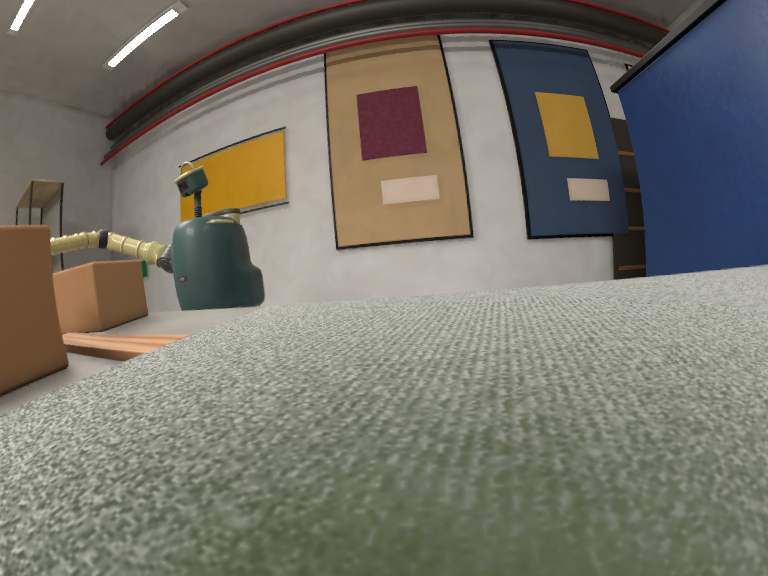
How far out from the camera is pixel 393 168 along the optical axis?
8.858ft

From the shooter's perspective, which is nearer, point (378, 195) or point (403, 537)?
point (403, 537)

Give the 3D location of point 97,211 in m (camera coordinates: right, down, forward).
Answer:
(-4.997, -1.334, 3.218)

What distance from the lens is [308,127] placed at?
111.17 inches

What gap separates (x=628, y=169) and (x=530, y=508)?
3.741m

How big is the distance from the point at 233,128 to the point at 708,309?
162.20 inches

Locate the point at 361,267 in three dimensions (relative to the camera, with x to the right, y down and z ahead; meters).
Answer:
(-0.227, -0.207, 2.940)

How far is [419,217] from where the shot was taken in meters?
2.728

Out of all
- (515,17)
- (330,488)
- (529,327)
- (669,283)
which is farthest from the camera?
(515,17)

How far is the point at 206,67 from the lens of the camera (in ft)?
8.666

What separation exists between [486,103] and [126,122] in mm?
5548

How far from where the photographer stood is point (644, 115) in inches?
42.05

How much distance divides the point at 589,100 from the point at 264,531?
3845mm

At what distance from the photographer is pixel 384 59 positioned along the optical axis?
2530 mm

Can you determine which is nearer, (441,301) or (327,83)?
(441,301)

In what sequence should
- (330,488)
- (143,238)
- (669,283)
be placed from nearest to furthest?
1. (330,488)
2. (669,283)
3. (143,238)

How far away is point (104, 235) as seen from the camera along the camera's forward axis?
1089mm

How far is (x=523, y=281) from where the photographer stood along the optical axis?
2.697 metres

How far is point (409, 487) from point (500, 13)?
4.159m

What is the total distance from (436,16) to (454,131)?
170.7cm

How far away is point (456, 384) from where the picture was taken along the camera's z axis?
0.530ft

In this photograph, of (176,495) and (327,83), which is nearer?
(176,495)

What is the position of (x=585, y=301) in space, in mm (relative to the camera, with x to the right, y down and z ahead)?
(259, 17, 314)
